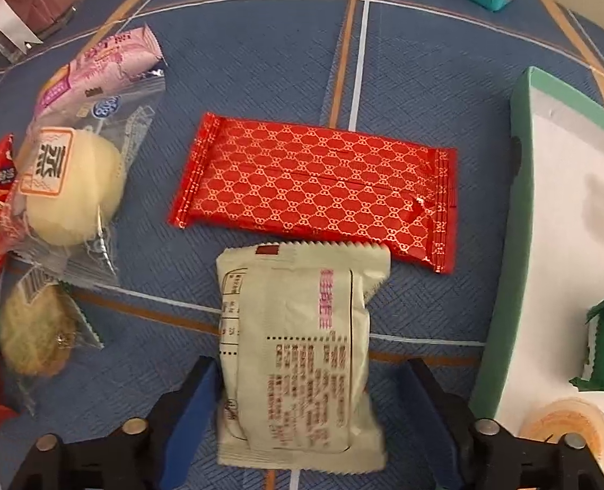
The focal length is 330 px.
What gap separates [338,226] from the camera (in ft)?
0.402

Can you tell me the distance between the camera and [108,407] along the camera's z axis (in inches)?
4.45

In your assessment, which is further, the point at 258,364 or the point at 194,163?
the point at 194,163

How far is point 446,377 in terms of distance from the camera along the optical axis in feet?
0.357

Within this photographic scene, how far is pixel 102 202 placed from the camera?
0.119 m

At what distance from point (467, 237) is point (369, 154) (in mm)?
54

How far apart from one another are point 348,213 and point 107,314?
0.114 m

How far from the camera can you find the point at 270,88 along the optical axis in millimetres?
157

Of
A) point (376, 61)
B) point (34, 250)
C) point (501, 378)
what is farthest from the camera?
point (376, 61)

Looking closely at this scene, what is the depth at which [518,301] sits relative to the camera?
3.57 inches

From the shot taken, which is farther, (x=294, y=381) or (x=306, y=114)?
(x=306, y=114)

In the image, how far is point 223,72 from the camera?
165mm

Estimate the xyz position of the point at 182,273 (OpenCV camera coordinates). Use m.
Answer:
(-0.050, 0.011, 0.130)

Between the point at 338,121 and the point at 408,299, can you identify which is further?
the point at 338,121

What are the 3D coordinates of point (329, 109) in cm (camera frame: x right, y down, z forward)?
(1.3, -6.7, 15.0)

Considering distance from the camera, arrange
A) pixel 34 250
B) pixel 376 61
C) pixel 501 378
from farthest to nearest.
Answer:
pixel 376 61 > pixel 34 250 > pixel 501 378

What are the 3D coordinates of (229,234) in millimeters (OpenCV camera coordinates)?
(-30, -5, 134)

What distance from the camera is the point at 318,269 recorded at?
11.1 cm

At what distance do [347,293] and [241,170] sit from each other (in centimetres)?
6.7

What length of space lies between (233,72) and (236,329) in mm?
141

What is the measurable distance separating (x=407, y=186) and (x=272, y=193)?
5.4 centimetres

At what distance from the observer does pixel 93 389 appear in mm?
116

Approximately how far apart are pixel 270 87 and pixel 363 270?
11.0 centimetres
